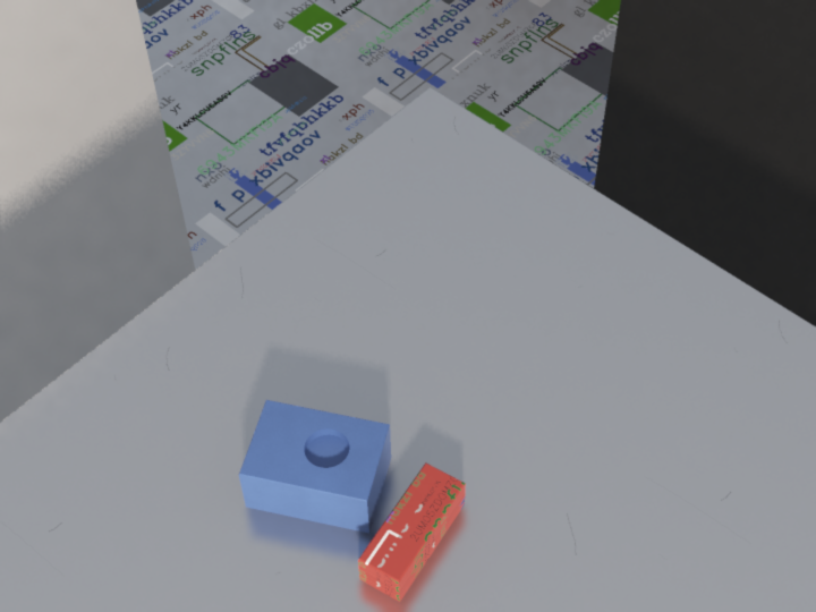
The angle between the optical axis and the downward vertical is 37 degrees.
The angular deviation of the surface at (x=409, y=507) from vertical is 90 degrees.
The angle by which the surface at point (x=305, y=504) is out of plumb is 0 degrees.
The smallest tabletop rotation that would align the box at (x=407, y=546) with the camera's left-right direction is 58 degrees.
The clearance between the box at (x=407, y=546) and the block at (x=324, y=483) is 1 centimeter.
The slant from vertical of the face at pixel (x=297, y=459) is 90 degrees.
